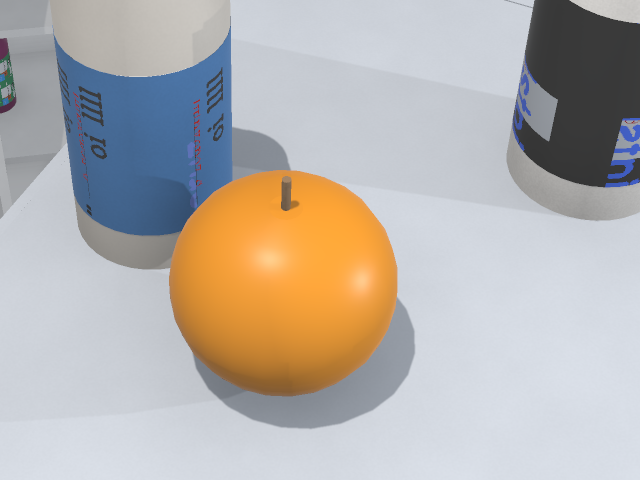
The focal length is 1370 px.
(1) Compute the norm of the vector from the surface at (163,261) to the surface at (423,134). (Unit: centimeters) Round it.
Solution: 11 cm
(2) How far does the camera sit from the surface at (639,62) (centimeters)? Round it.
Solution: 40 cm
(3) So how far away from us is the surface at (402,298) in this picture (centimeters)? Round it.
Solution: 42 cm
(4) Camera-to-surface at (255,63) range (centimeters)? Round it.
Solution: 49 cm
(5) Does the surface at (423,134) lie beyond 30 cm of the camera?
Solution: yes
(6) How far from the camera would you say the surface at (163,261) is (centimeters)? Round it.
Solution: 42 cm
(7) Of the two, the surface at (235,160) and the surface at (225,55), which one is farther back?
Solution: the surface at (235,160)
